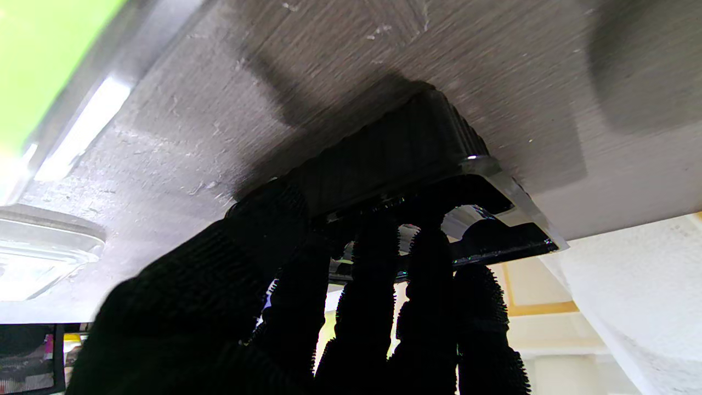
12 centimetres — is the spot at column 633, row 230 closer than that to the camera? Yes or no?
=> No
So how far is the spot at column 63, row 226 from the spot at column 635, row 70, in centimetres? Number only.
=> 28.2
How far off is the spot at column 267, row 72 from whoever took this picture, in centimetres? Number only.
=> 8.4
